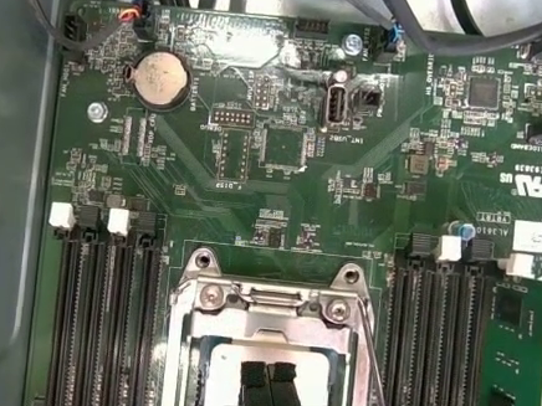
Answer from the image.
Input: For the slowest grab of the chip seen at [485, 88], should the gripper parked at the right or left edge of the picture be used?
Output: Left.
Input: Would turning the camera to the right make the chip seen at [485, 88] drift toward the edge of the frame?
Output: No.
